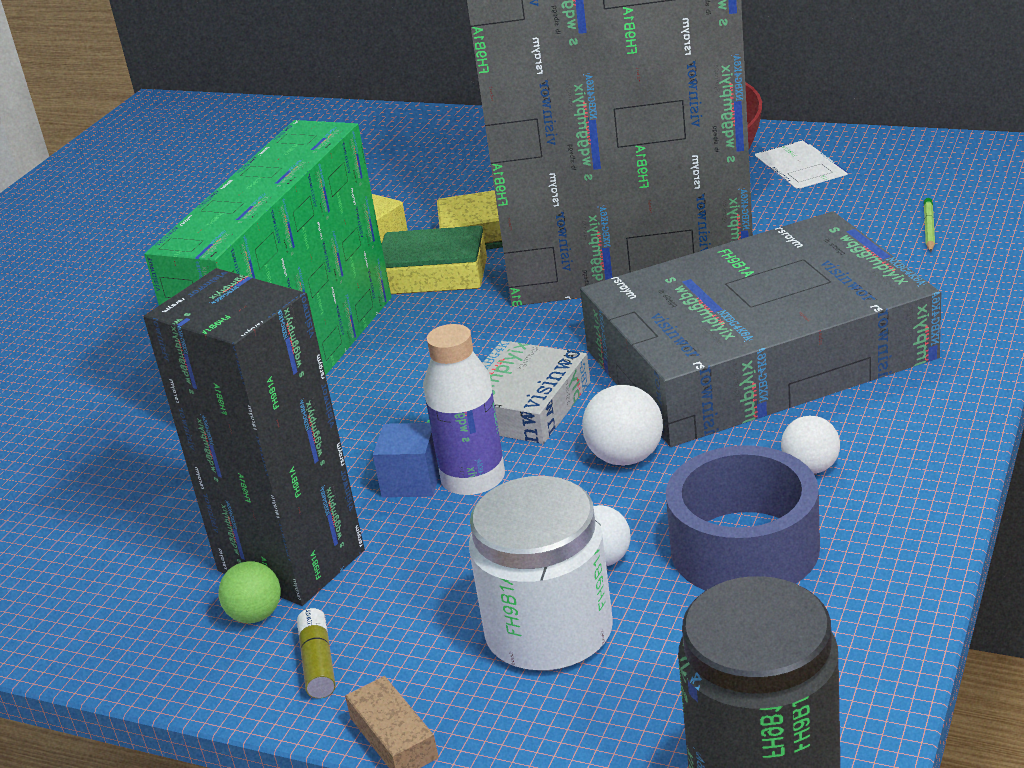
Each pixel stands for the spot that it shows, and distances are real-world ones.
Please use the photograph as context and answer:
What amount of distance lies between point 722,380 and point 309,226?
13.57 inches

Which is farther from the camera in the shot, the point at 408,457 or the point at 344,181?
the point at 344,181

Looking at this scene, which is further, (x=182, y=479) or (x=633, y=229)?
(x=633, y=229)

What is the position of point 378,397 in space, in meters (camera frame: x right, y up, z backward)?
(-0.105, -0.011, -1.252)

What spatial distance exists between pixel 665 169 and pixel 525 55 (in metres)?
0.15

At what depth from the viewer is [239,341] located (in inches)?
37.13

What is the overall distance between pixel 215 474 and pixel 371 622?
138 mm

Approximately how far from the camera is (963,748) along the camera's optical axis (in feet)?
5.70

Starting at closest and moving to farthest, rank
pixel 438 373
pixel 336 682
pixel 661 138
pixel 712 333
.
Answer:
pixel 336 682, pixel 438 373, pixel 712 333, pixel 661 138

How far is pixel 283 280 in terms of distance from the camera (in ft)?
3.97

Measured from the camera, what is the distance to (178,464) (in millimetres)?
1209

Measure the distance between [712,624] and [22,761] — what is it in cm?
133.0

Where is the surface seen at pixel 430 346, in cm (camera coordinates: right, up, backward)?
(-5.5, 2.5, -108.1)

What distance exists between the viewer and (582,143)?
4.148 feet

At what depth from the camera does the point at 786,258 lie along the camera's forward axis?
48.66 inches

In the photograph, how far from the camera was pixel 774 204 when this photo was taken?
4.715ft

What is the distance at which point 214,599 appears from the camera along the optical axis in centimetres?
106.9
